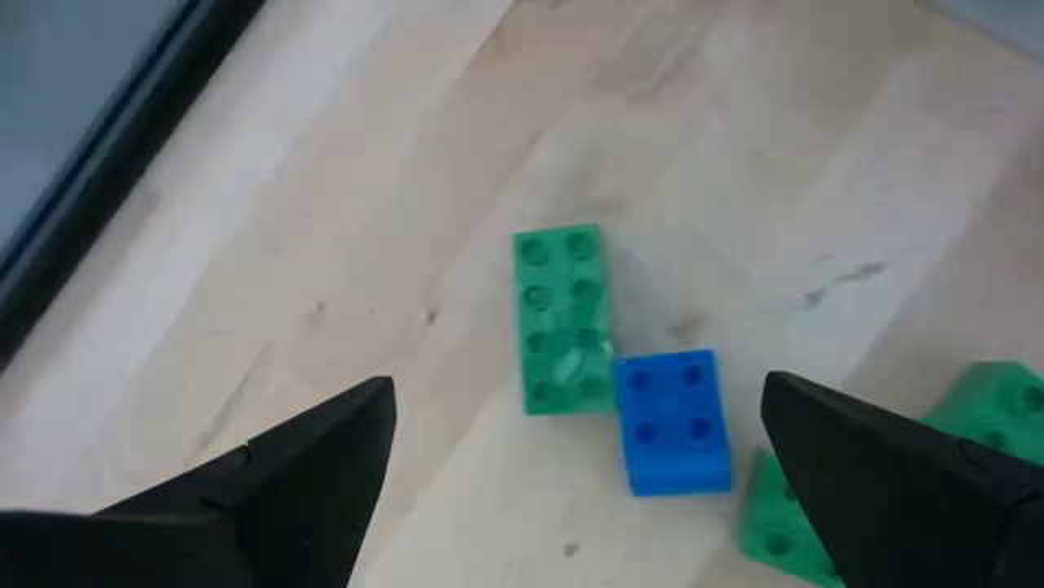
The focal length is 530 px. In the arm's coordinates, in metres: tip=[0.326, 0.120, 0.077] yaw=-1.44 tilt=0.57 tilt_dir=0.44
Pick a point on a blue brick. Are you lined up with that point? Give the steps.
Blue brick: pixel (671, 420)
Spot straight below the gripper: (596, 394)
Offset right in the picture ≈ 0.023 m
Offset up in the picture ≈ -0.008 m
Picture right, in the arm's axes = (cos(yaw), sin(yaw)) = (cos(-1.44), sin(-1.44)) = (0.130, -0.991)
Picture up, in the arm's axes = (-sin(yaw), cos(yaw)) = (0.991, 0.130)
Move = offset right × picture right + offset up × picture up = 0.023 × (0.130, -0.991) + (-0.008) × (0.991, 0.130) = (-0.005, -0.024) m
New position = tip + move = (0.326, 0.120) + (-0.005, -0.024) = (0.321, 0.096) m
Distance to move = √((-0.005)² + (-0.024)²) = 0.025 m
Lined up (within 0.02 m)? 0.025 ≥ 0.02, so no
